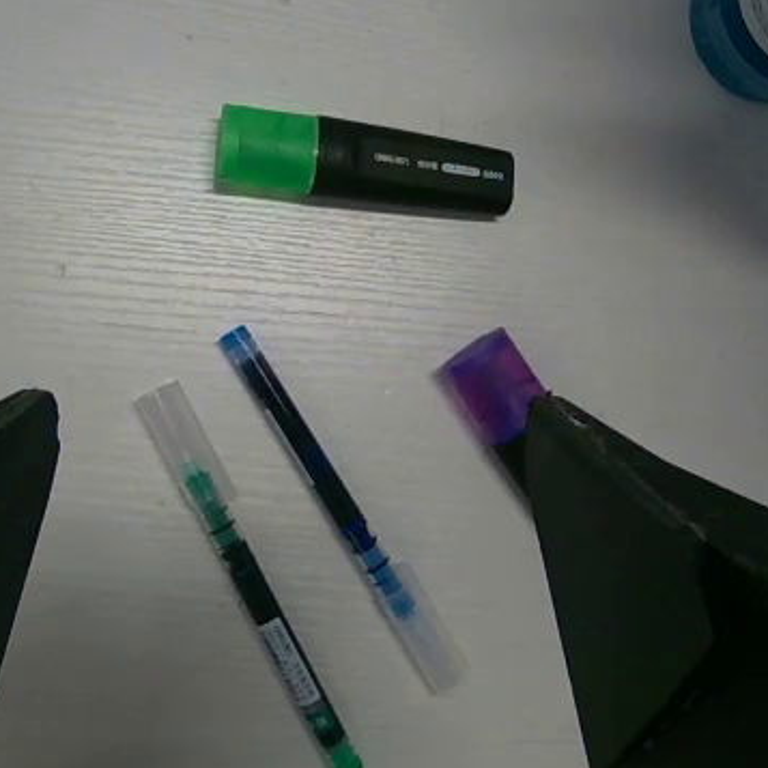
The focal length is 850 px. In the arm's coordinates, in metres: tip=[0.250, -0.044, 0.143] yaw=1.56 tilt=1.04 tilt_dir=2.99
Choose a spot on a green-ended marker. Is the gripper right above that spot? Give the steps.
Green-ended marker: pixel (168, 416)
Where the gripper would land: (206, 421)
Offset right in the picture ≈ -0.013 m
Offset up in the picture ≈ 0.001 m
Picture right, in the arm's axes = (cos(yaw), sin(yaw)) = (cos(1.56), sin(1.56)) = (0.011, 1.000)
Picture up, in the arm's axes = (-sin(yaw), cos(yaw)) = (-1.000, 0.011)
Move = offset right × picture right + offset up × picture up = -0.013 × (0.011, 1.000) + 0.001 × (-1.000, 0.011) = (-0.001, -0.013) m
Goal = tip + move = (0.250, -0.044) + (-0.001, -0.013) = (0.249, -0.057) m
Distance to move = √((-0.001)² + (-0.013)²) = 0.013 m
Lined up (within 0.02 m)? 0.013 < 0.02, so yes
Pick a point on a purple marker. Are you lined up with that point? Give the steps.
Purple marker: pixel (489, 377)
Where the gripper would land: (206, 421)
Offset right in the picture ≈ 0.094 m
Offset up in the picture ≈ 0.015 m
Picture right, in the arm's axes = (cos(yaw), sin(yaw)) = (cos(1.56), sin(1.56)) = (0.011, 1.000)
Picture up, in the arm's axes = (-sin(yaw), cos(yaw)) = (-1.000, 0.011)
Move = offset right × picture right + offset up × picture up = 0.094 × (0.011, 1.000) + 0.015 × (-1.000, 0.011) = (-0.014, 0.094) m
Goal = tip + move = (0.250, -0.044) + (-0.014, 0.094) = (0.236, 0.050) m
Distance to move = √((-0.014)² + 0.094²) = 0.095 m
Lined up (within 0.02 m)? 0.095 ≥ 0.02, so no
